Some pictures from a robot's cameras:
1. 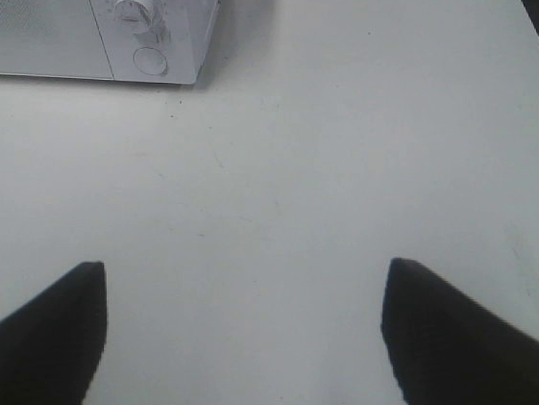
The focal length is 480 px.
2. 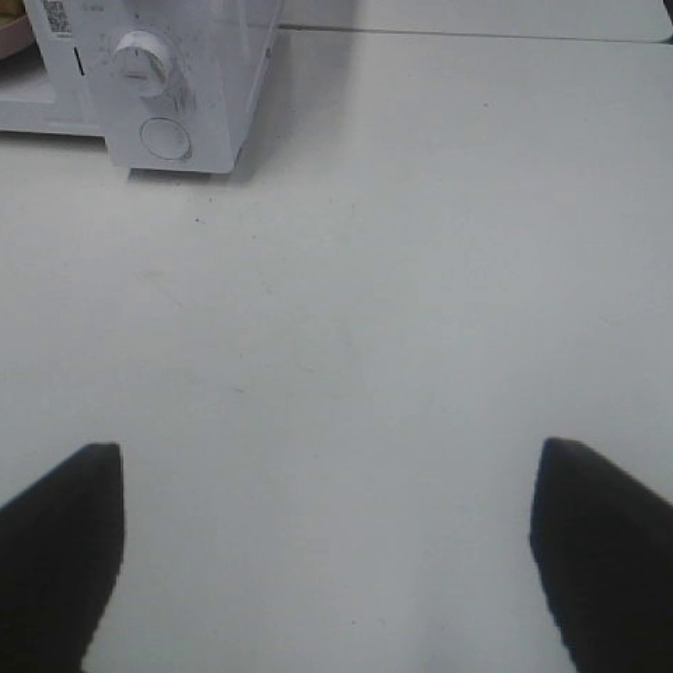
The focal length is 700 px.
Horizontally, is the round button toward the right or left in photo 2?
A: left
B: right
A
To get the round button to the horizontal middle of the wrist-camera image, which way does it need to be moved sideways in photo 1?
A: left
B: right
B
